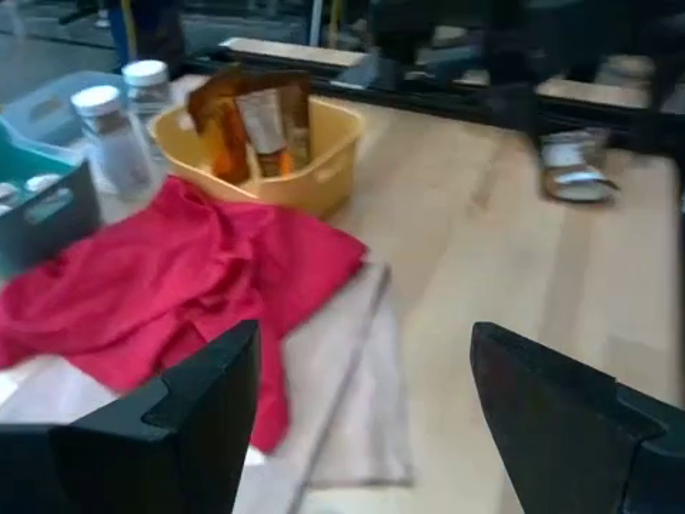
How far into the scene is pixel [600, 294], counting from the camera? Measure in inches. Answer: 16 in
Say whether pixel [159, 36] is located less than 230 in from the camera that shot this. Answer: Yep
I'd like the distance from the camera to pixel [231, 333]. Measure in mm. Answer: 94 mm
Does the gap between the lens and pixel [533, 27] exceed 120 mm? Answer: Yep
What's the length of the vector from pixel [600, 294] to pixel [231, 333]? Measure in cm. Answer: 39 cm
